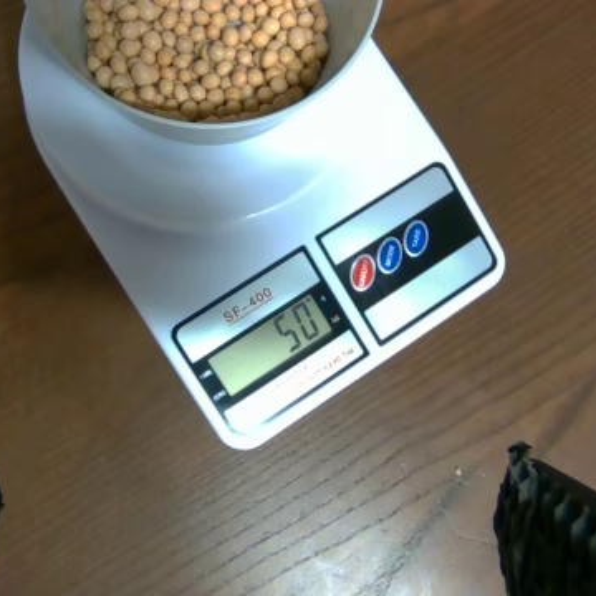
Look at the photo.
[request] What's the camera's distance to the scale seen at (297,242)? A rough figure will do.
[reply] 23 centimeters
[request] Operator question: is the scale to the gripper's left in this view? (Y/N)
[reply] N
